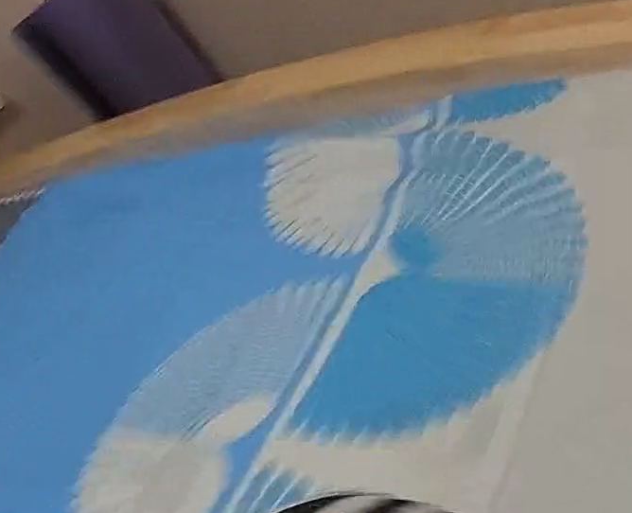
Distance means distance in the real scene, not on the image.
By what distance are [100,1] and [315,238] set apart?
0.75m

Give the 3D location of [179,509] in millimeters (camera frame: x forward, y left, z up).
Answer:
(396, 81, -150)

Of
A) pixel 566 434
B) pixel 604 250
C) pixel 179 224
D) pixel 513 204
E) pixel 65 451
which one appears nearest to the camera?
pixel 566 434

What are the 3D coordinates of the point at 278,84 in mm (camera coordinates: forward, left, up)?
(696, 34, 174)

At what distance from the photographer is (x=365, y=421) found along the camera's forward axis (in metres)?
0.37

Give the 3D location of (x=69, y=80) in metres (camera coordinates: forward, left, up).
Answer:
(1.105, 0.398, 0.305)

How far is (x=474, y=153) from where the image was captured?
491mm

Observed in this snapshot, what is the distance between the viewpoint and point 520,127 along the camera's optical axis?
1.590ft

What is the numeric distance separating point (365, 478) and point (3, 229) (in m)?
0.83

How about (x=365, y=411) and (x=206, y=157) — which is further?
(x=206, y=157)

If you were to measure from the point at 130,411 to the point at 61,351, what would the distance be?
0.529ft

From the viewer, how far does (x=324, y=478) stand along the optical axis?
0.36m

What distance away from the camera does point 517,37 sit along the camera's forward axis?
531mm

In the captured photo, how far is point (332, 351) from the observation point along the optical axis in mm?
428

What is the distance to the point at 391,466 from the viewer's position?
0.34 metres

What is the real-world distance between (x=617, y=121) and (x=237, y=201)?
0.33m

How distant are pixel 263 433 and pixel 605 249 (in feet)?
0.74

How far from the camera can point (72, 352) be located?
60.6 centimetres

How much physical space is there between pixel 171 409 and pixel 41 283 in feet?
1.20

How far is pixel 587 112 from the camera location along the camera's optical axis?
1.503 ft

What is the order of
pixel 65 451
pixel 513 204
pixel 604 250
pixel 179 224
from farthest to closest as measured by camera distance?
pixel 179 224, pixel 65 451, pixel 513 204, pixel 604 250

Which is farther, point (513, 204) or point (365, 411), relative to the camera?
point (513, 204)

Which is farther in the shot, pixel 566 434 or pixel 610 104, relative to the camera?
pixel 610 104
